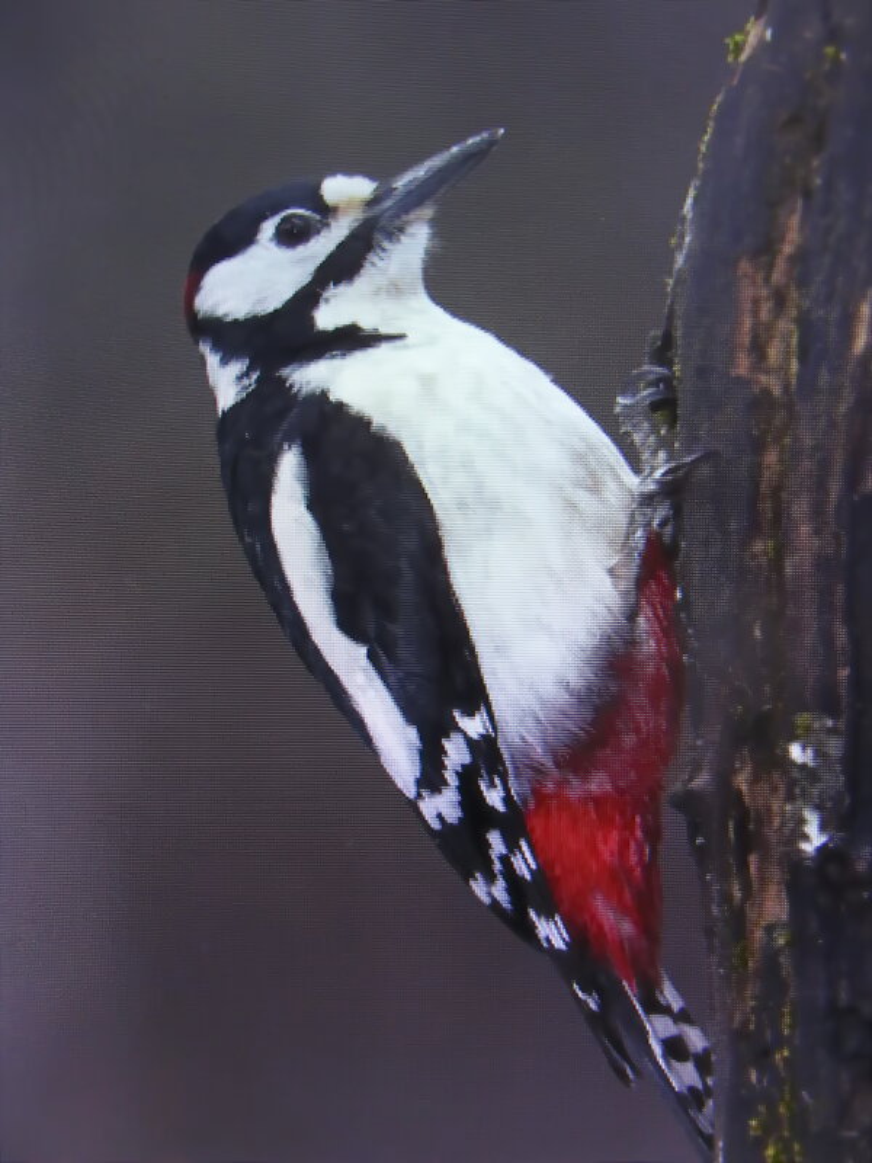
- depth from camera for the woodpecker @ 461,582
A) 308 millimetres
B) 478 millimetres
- A
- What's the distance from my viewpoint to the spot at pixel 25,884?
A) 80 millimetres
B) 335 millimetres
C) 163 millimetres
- B
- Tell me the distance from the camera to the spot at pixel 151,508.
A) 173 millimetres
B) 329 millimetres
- B
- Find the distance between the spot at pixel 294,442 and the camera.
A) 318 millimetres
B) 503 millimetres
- A
